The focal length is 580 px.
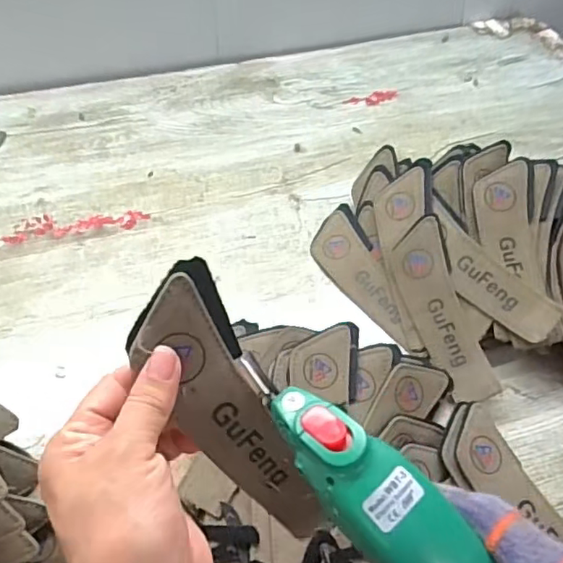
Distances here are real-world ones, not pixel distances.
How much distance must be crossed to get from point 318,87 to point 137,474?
575mm

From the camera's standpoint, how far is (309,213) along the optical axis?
0.575 m

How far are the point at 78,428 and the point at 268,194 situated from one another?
0.378m

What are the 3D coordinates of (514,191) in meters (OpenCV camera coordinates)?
(0.196, -0.076, 0.490)

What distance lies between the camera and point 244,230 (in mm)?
560

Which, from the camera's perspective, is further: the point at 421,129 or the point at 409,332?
the point at 421,129

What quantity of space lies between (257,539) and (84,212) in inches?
14.03

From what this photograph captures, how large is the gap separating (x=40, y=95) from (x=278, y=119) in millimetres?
286

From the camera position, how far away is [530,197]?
19.48 inches

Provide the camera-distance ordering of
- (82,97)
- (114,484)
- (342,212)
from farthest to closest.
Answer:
(82,97) > (342,212) > (114,484)

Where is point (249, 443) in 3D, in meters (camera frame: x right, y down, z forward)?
(-0.017, 0.083, 0.298)

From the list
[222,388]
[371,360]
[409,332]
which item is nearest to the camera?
[222,388]

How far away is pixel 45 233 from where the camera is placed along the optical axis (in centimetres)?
55.2

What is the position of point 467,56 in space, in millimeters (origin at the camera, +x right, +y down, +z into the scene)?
(242, -292, 753)

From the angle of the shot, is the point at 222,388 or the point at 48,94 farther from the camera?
the point at 48,94

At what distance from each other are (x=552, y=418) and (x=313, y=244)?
0.812ft

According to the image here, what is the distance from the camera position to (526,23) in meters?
0.794

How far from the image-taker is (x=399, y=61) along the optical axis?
0.740 metres

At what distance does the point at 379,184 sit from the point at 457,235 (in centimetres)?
9.7

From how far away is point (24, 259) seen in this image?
533mm

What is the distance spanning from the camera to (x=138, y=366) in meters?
0.272

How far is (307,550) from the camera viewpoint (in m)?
0.364
